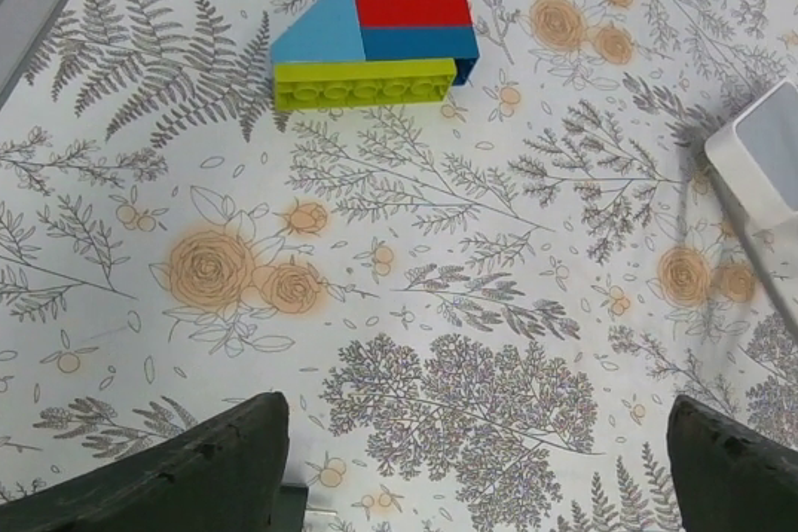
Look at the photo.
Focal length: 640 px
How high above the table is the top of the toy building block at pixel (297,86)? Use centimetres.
The top of the toy building block at pixel (297,86) is 3.2 cm above the table.
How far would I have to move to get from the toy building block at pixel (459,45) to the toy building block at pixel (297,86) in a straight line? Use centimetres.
Measured point to point, the toy building block at pixel (459,45) and the toy building block at pixel (297,86) are 9.2 cm apart.
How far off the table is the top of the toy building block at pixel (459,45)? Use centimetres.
Measured up from the table, the highest point of the toy building block at pixel (459,45) is at 3.2 cm.
